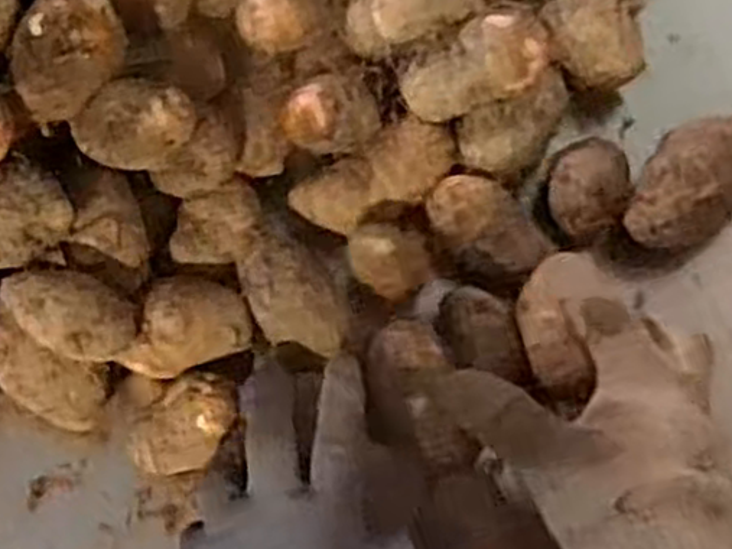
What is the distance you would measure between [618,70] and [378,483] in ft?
0.864

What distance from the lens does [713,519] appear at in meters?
0.452

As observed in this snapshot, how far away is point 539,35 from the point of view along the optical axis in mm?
530

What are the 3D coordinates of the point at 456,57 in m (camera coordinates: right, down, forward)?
(0.042, -0.110, 0.528)

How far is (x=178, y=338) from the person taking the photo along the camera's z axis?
484 millimetres

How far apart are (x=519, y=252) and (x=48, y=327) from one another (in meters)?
0.238

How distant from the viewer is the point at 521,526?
1.613ft

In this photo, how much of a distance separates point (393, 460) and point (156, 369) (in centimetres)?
11.7

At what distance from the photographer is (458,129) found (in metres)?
0.563

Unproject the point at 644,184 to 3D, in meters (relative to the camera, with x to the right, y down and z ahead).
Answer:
(0.135, -0.048, 0.555)

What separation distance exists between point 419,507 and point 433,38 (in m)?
0.229

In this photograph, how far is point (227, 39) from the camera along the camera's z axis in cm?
54.4

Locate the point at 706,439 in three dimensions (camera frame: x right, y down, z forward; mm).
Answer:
(134, 66, 465)

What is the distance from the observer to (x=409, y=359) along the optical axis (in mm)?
499

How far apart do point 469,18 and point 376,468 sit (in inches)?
9.10

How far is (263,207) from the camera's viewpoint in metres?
0.549

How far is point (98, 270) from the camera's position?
472mm
